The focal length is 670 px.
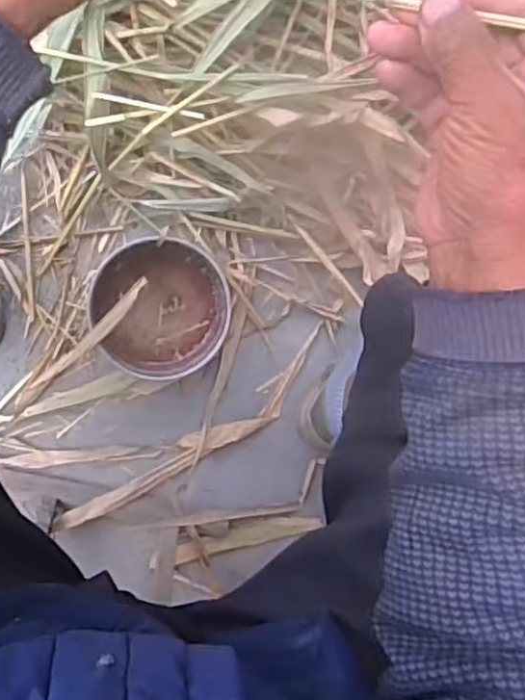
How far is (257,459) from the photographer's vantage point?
894 millimetres

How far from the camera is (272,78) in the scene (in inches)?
26.91

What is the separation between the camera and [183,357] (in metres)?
0.79

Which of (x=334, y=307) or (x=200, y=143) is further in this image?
(x=334, y=307)

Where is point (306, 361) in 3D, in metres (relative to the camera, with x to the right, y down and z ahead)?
(0.049, 0.011, 0.860)

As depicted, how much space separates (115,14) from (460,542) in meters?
0.57

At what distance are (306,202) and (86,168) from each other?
0.856 ft

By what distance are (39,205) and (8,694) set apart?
2.059ft

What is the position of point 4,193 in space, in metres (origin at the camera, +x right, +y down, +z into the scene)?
(-0.314, -0.192, 0.758)

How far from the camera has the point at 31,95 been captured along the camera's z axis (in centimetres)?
25.9

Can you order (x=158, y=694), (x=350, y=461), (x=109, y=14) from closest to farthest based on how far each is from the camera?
(x=158, y=694), (x=350, y=461), (x=109, y=14)

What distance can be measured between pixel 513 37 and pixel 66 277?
593mm

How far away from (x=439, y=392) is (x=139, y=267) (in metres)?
0.52

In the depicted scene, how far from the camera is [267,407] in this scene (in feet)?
2.80

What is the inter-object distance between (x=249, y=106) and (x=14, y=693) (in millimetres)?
587

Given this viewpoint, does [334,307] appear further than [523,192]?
Yes

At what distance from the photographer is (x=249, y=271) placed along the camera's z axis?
0.82m

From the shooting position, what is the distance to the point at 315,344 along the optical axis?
854mm

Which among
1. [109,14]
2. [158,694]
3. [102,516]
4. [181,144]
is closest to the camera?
[158,694]

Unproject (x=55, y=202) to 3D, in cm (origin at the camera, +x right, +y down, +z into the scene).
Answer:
(-25.1, -17.9, 76.2)

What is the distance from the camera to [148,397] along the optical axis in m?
0.82

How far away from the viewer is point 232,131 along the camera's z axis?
0.75 metres

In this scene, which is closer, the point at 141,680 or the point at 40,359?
the point at 141,680
